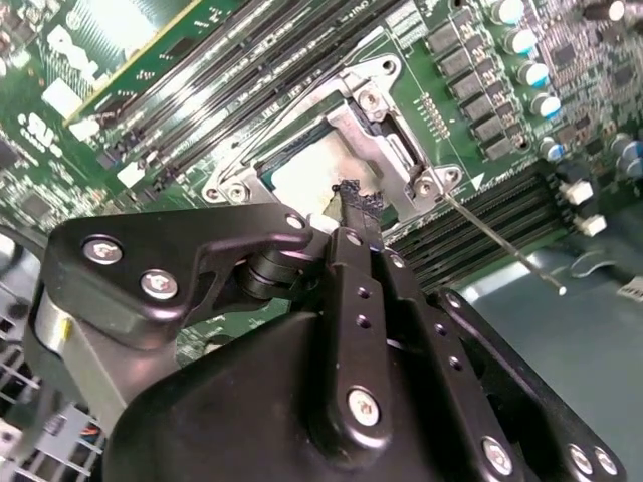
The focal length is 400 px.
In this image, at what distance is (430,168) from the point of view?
0.566 feet

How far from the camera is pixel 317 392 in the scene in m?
0.065

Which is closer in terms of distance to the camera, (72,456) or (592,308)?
(592,308)

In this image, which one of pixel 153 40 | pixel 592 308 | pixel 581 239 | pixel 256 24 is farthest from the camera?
pixel 581 239

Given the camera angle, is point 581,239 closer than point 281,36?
No

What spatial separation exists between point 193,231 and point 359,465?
0.187ft

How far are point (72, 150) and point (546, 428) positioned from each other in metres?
0.197

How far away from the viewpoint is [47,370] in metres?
0.079

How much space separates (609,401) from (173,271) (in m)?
0.155

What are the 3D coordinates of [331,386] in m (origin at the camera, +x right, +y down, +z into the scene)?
(0.002, 0.023, 0.063)

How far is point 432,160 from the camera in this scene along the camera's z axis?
0.577ft

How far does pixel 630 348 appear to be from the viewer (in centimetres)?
14.8

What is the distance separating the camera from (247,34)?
147mm

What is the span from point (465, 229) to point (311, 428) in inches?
6.01

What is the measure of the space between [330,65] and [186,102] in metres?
0.059

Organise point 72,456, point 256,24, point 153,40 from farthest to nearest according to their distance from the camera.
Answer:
point 72,456
point 256,24
point 153,40

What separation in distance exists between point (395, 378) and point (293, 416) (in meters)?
0.026

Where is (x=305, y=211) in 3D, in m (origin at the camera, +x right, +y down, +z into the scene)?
(-0.006, -0.012, 0.181)

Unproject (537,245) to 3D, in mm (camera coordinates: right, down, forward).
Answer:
(109, 3, 198)

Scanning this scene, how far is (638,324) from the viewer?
0.501 feet

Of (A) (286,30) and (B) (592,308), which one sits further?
(B) (592,308)

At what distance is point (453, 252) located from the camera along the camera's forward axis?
0.654ft

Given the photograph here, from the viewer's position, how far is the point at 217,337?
9.20 inches
